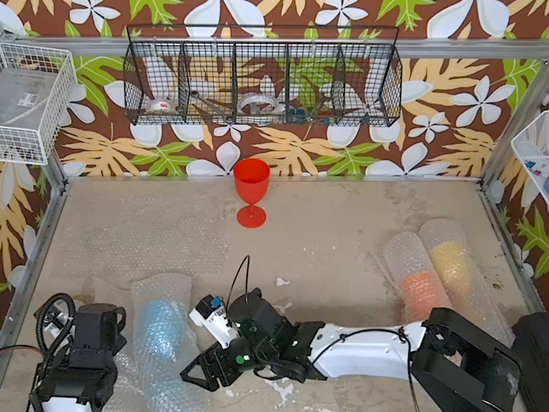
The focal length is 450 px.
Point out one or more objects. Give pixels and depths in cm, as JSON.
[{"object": "red wine glass", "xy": [251, 175], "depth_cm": 101.5}, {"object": "bubble wrapped yellow glass", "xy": [466, 291], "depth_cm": 91.7}, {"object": "black wire basket", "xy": [196, 74], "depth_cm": 99.5}, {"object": "white wire basket", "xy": [4, 102], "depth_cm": 87.4}, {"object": "white tape roll in basket", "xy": [251, 104], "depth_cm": 97.9}]
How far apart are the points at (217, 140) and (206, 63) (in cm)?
25.5
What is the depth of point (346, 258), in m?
1.073
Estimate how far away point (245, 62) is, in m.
0.971
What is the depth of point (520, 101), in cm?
107.5
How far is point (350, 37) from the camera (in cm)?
95.1
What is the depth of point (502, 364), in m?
0.507
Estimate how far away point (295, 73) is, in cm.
97.9
